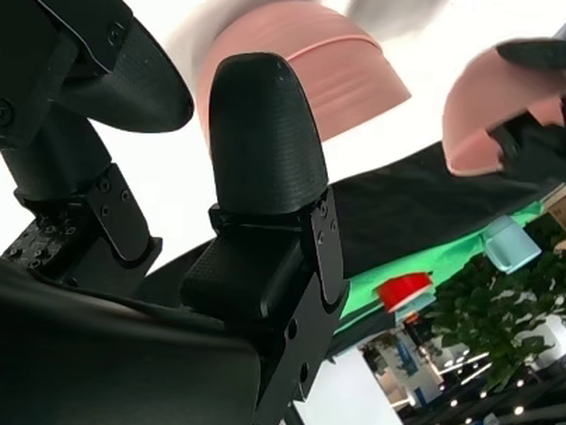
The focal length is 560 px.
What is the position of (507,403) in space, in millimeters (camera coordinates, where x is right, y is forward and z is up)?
(2087, 5140, -1773)

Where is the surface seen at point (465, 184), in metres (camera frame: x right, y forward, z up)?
(0.328, 0.997, 0.050)

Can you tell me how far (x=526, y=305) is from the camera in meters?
3.845

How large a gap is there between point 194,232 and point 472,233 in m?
0.596

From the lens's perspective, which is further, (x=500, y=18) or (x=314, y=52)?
(x=500, y=18)

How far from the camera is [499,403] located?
5185mm

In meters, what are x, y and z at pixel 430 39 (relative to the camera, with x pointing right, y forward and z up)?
(0.128, 0.479, 0.149)

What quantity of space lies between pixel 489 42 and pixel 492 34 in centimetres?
1.4

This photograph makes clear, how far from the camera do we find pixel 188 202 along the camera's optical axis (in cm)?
49.5

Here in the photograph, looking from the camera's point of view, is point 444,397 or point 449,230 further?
point 444,397

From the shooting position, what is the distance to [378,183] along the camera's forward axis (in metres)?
0.965

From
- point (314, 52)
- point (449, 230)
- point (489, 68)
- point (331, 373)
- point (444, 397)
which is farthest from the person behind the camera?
point (444, 397)

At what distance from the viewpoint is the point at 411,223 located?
0.941 meters

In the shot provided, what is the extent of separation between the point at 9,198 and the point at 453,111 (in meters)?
0.302

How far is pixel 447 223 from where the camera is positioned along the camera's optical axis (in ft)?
3.128

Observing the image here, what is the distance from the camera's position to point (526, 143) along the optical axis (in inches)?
13.87

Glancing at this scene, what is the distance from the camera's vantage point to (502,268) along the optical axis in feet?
3.261

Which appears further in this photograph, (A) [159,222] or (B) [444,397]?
(B) [444,397]

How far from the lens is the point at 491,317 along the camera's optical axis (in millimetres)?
3757

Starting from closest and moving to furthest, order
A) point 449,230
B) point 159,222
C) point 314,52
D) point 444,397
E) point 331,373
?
point 314,52 < point 159,222 < point 449,230 < point 331,373 < point 444,397

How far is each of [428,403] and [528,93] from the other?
5721 mm

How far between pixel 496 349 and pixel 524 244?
3018mm

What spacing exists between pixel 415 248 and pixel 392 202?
9.0 cm
